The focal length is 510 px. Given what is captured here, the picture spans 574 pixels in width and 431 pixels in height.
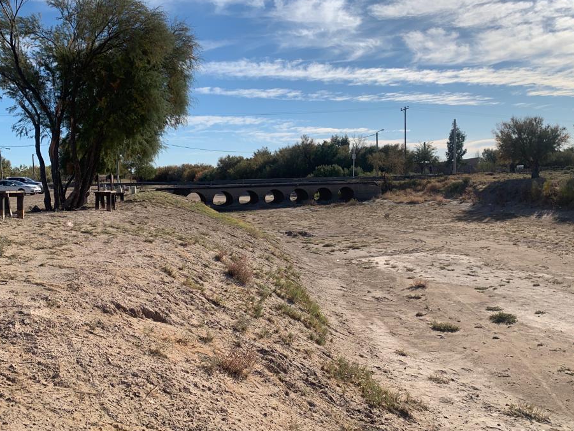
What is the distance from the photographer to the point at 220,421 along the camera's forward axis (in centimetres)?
591

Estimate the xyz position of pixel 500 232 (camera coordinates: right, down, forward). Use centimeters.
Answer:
(1638, 130, 3867)

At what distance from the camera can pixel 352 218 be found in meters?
53.4

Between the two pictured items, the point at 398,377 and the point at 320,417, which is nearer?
the point at 320,417

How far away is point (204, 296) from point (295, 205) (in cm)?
6095

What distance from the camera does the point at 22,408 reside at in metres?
4.84

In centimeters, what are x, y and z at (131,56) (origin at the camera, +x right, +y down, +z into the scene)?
(-709, -725, 2323)

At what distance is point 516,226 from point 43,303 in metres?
41.4

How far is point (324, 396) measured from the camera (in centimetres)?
808

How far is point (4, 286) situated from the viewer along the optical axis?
8042 millimetres

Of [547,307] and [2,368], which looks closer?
[2,368]

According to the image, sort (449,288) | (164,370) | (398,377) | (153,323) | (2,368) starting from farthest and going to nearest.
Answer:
(449,288) > (398,377) > (153,323) > (164,370) > (2,368)

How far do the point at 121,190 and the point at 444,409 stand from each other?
37.6m

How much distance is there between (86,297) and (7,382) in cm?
294

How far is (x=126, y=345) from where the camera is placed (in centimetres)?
686

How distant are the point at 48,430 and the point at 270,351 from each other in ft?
15.6

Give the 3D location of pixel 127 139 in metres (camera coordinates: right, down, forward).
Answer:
(-8.17, -3.89, 26.08)

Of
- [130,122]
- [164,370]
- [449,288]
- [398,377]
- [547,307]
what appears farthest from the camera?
[130,122]

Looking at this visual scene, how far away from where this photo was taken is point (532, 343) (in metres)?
13.1

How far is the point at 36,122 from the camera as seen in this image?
81.2 ft

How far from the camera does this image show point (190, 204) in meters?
37.3

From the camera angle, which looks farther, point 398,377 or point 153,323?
point 398,377

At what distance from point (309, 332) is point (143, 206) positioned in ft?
68.0
